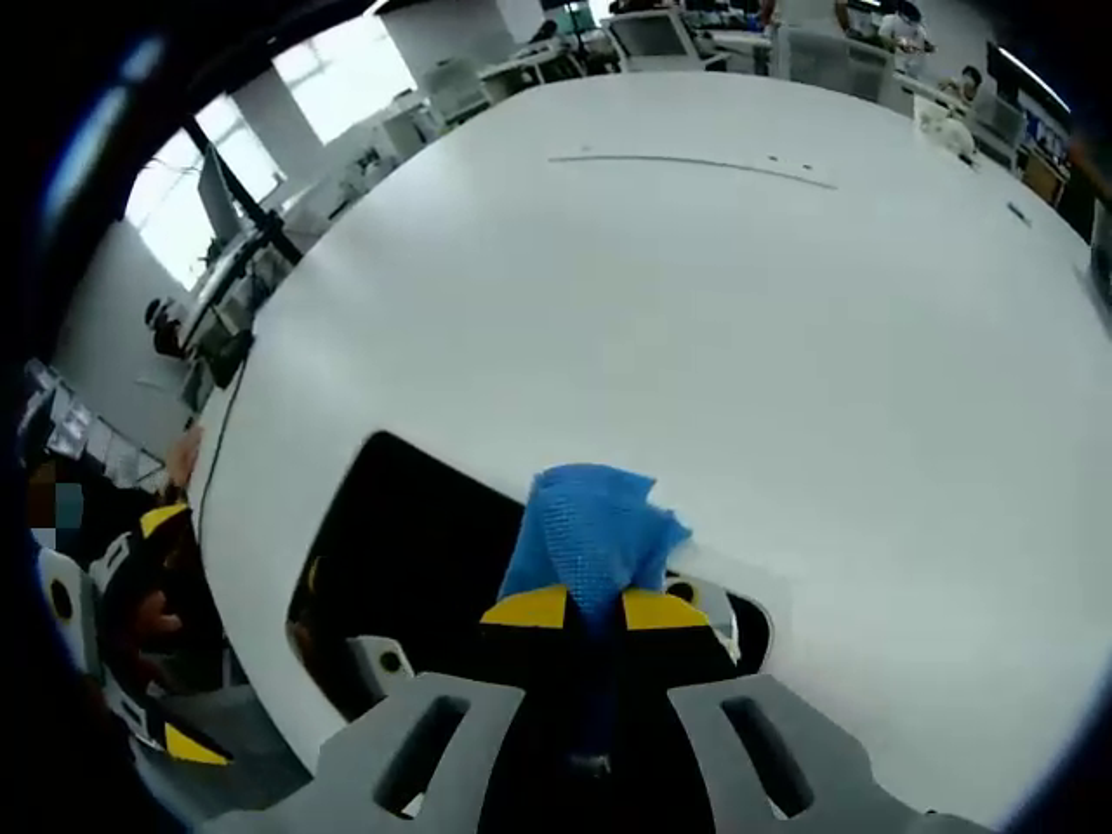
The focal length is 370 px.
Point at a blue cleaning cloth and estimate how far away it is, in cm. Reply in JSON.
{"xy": [593, 537], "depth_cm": 10.4}
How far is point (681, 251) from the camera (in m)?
0.204
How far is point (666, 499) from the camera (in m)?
0.142
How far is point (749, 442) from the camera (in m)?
0.142
